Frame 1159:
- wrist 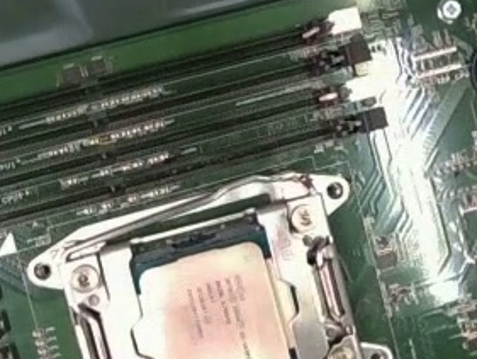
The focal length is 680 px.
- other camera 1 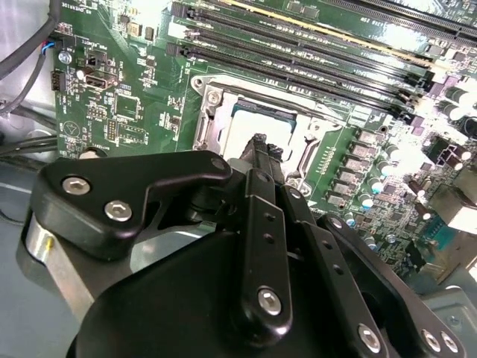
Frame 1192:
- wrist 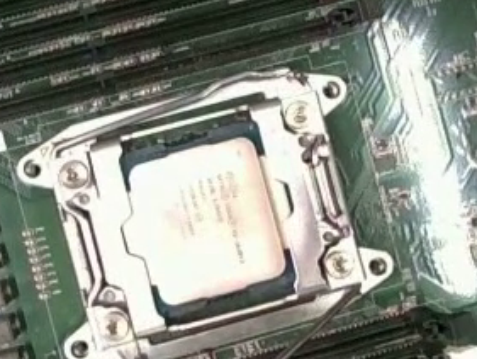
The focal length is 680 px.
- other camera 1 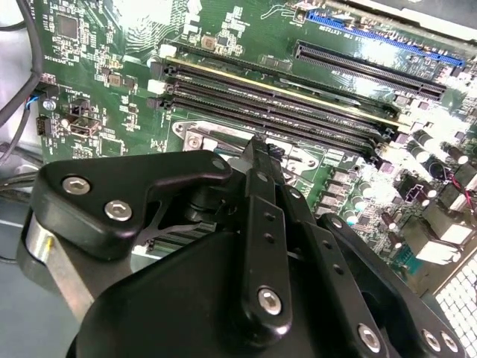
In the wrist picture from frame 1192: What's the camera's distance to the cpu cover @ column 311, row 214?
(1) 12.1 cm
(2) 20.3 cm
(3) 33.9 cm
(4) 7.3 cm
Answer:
2
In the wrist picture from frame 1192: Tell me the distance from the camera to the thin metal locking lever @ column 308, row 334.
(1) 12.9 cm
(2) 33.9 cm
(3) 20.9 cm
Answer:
3
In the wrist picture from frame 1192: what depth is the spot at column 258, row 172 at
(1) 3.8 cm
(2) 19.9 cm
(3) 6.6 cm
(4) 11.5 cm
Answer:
2
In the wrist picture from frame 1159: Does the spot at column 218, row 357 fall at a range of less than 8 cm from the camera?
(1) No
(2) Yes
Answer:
1
